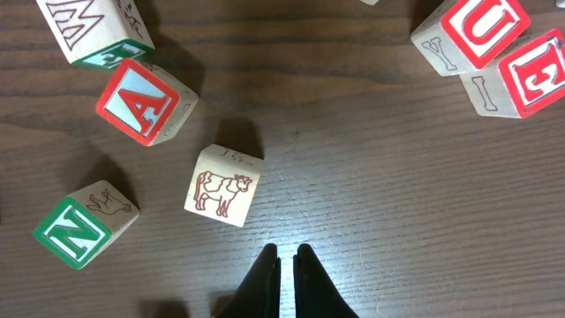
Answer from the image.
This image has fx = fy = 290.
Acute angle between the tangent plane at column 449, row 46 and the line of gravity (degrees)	1°
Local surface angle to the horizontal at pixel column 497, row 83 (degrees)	89°
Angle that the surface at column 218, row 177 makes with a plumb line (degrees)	89°
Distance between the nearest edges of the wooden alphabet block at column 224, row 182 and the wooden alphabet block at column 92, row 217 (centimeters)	3.7 centimeters
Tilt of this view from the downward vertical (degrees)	11°
